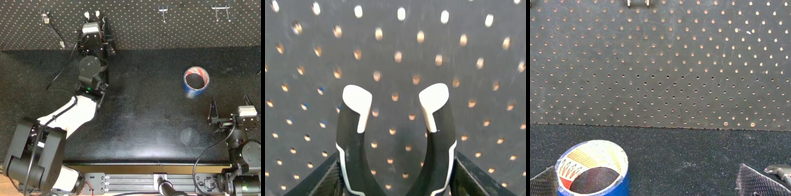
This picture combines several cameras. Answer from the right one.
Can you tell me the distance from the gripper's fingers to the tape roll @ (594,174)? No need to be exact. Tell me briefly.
Around 21 centimeters to the tape roll @ (594,174).

